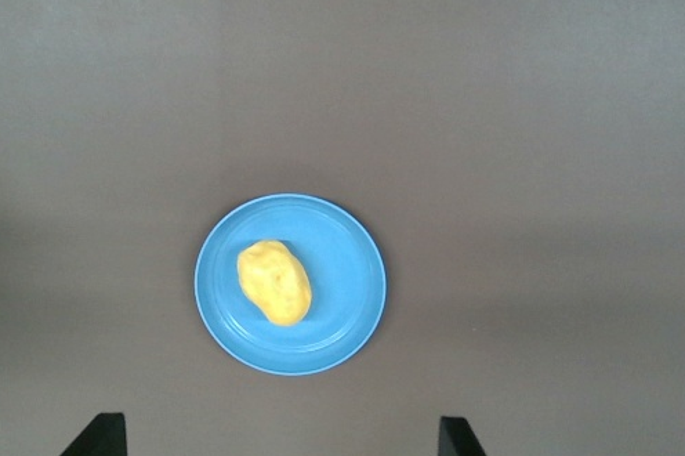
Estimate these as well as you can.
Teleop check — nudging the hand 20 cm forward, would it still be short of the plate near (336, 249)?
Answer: Yep
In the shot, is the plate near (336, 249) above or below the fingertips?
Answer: Above
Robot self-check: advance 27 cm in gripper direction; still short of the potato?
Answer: Yep
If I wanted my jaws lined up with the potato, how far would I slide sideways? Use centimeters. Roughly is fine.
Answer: 3 cm to the left
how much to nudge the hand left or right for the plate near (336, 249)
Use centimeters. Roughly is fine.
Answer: 3 cm to the right
